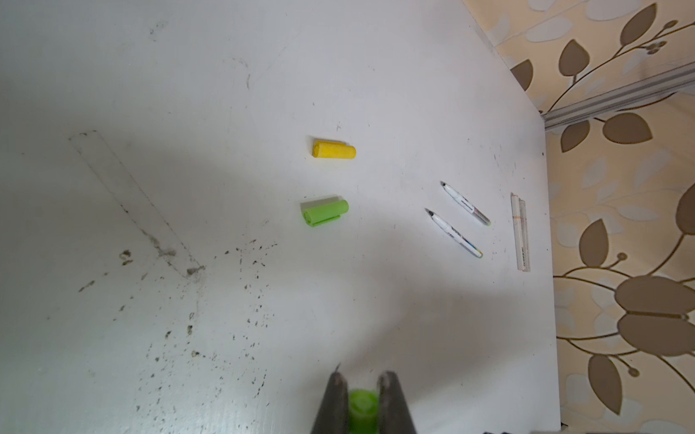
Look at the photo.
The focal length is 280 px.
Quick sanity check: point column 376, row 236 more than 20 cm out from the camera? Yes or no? yes
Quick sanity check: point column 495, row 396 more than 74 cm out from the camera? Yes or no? no
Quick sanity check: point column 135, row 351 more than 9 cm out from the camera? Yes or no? yes
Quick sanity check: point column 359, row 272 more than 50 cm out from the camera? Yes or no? no
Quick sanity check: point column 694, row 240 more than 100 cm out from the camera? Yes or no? no
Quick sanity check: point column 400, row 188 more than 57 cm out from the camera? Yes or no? no
